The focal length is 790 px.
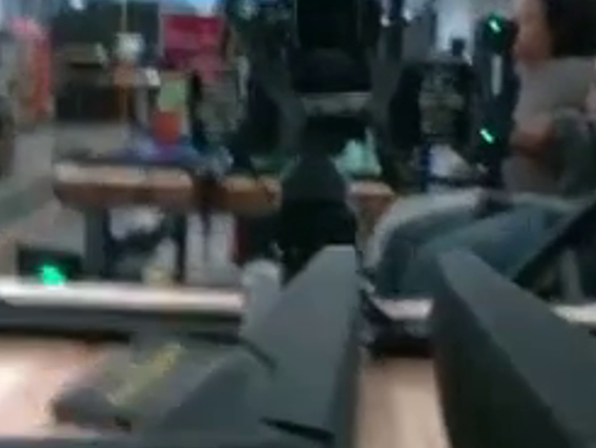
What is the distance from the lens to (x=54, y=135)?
203.23 inches

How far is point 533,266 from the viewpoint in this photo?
0.764m

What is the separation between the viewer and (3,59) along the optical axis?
200.30 inches

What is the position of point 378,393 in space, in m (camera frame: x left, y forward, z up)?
(-0.071, 0.702, -0.146)

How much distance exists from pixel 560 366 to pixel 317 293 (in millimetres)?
28

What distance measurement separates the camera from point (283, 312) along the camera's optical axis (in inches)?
3.28

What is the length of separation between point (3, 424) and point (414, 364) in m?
0.364

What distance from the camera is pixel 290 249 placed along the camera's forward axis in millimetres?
760

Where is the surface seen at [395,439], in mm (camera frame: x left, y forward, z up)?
(-76, 617, -164)

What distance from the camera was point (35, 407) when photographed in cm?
65.2

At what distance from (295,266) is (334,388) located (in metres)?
0.699

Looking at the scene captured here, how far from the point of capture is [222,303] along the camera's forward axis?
88.1 cm

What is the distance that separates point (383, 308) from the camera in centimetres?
81.7

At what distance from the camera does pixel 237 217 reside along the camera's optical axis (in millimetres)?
1851

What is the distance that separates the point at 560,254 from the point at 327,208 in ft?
0.764

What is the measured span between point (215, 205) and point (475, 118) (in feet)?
4.508

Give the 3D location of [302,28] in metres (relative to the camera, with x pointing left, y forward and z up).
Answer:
(-0.004, 0.520, 0.132)

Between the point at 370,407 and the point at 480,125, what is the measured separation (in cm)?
27.7
